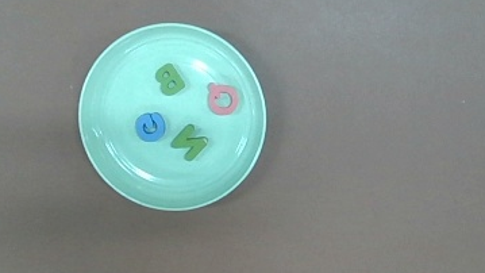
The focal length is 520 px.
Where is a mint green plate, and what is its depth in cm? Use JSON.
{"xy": [172, 138], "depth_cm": 57.5}
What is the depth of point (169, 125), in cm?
57.3
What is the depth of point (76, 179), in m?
0.59
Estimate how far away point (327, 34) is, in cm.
55.4
